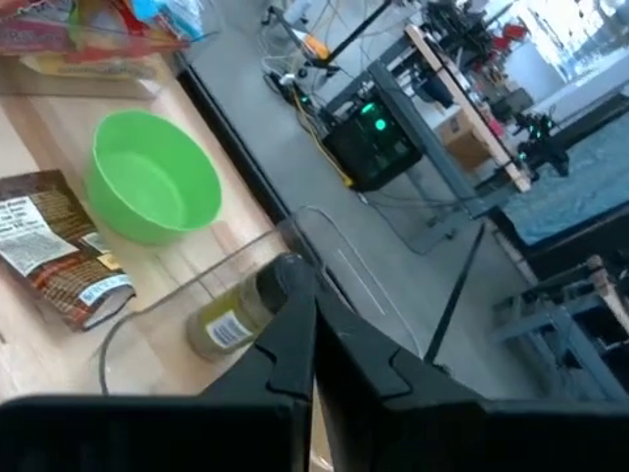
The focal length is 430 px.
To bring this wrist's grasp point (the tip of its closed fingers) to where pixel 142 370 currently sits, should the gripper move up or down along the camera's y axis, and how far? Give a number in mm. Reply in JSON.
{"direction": "down", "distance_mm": 75}

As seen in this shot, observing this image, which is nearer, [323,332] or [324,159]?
[323,332]

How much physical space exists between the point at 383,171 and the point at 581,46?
8.339 feet

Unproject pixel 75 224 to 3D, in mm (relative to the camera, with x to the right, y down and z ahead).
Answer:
(-177, -8, 300)

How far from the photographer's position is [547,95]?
4.14 m

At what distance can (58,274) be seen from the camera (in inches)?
10.02

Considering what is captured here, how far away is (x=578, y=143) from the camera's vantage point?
469.6 centimetres

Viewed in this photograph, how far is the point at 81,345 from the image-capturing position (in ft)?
0.87

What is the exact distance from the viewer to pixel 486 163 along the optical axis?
10.893ft

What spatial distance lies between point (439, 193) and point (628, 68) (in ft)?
7.24

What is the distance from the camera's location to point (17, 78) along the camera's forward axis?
1.077ft

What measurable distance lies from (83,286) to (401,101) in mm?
2894

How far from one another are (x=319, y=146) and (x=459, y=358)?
5.548 feet

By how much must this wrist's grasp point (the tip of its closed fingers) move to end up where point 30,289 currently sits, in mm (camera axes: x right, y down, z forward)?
(-178, 14, 141)

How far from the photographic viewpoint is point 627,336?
3.04 metres

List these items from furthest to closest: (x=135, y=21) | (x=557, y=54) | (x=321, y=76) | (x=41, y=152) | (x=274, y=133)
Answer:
(x=557, y=54)
(x=321, y=76)
(x=274, y=133)
(x=135, y=21)
(x=41, y=152)

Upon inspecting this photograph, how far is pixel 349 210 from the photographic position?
2.81 m

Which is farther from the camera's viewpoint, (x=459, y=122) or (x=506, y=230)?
(x=506, y=230)

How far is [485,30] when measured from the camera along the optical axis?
331.2cm

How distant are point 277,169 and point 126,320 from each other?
84.69 inches

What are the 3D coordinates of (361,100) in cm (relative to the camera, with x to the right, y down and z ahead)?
(31.7, -94.1, 300.2)

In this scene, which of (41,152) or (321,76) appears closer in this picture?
(41,152)

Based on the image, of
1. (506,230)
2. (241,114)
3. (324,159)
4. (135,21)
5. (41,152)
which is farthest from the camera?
(506,230)

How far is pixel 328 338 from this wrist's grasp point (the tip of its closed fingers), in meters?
0.03

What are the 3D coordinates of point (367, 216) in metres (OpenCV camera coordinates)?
(0.355, -0.129, 2.959)

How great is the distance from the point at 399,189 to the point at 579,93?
7.360ft

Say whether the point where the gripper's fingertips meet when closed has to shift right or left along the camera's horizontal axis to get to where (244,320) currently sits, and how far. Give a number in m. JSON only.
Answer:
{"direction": "left", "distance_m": 0.050}
